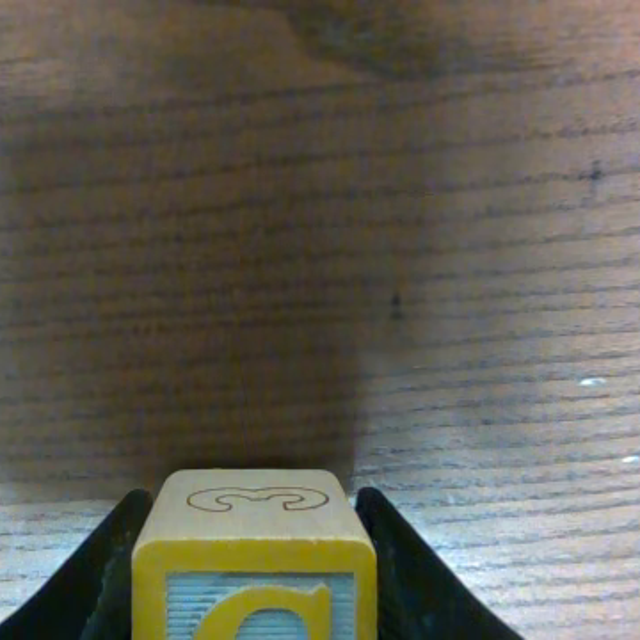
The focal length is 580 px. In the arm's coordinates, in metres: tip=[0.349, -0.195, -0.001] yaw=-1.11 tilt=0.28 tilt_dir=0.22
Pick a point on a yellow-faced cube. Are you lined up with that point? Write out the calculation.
Yellow-faced cube: at (253, 552)
Where the gripper would land: (238, 524)
Gap right in the image ~ 0.000 m
Gap up in the image ~ 0.010 m (measured parallel to the ground, though from here the point appears below the landing spot)
Image right, in the arm's axes = (cos(yaw), sin(yaw)) = (cos(-1.11), sin(-1.11)) = (0.445, -0.896)
Image up, in the arm's axes = (-sin(yaw), cos(yaw)) = (0.896, 0.445)
Move = gap right * image right + gap up * image up = 0.000 * (0.445, -0.896) + 0.010 * (0.896, 0.445) = (0.009, 0.004) m
Target = tip + move = (0.349, -0.195) + (0.009, 0.004) = (0.358, -0.191) m
Distance to move = sqrt(0.009**2 + 0.004**2) = 0.010 m
Lined up (within 0.02 m)? 0.010 < 0.02, so yes
